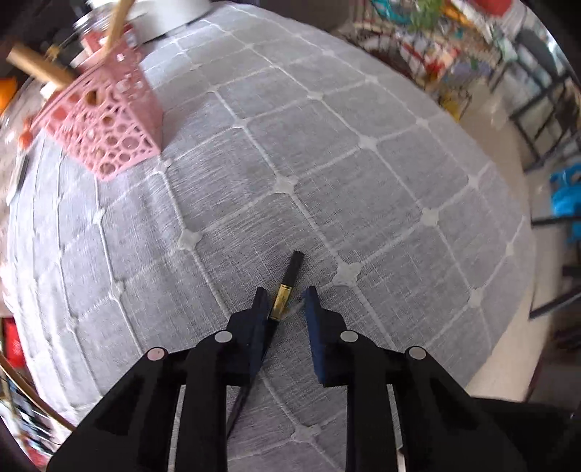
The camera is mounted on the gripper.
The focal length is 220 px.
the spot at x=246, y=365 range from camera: 66 millimeters
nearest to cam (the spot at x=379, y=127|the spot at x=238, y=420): the spot at x=238, y=420
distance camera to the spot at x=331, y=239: 131 millimeters
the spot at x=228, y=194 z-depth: 142 millimeters
